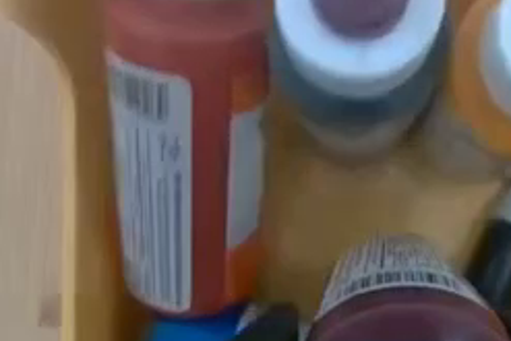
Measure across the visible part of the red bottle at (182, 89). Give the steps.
Real span ≈ 3.2 cm
Endpoints: (110, 89), (265, 89)
Span in pixels = 265 - 110 = 155 px
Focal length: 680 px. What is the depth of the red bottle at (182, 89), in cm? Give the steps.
Distance = focal length * real span / span in pixels = 680 * 3.2 / 155 = 14.0 cm
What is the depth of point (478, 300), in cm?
9.8
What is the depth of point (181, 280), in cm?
16.3
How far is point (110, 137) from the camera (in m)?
0.161
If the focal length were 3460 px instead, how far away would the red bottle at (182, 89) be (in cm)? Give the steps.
Distance = focal length * real span / span in pixels = 3460 * 3.2 / 155 = 71.4 cm
